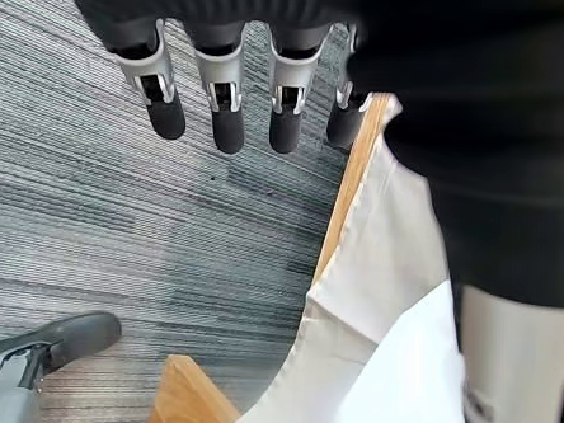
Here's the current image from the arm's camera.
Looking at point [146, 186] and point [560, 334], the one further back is point [146, 186].
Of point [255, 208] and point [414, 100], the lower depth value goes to point [414, 100].
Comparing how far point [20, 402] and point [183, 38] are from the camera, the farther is point [183, 38].
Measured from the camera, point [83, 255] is 0.531 m away.
